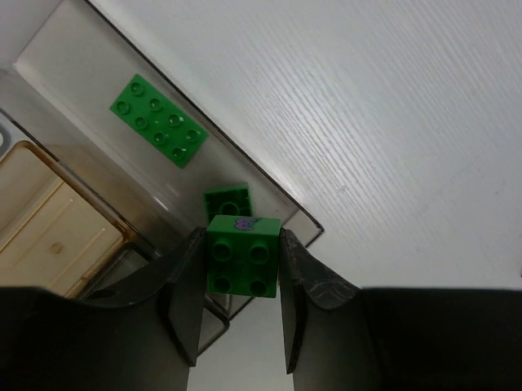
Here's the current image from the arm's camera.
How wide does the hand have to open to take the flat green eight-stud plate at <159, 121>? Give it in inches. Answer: Roughly 1.2 inches.
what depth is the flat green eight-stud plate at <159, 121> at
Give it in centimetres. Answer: That's 22.1 centimetres.
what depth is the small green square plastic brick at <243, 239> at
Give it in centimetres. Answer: 13.6 centimetres or so.
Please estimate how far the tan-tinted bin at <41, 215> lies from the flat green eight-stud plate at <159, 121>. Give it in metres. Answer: I'd say 0.120 metres.
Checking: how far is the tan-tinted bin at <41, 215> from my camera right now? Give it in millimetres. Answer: It's 242 millimetres away.
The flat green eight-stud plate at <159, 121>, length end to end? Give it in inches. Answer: That's around 2.6 inches.
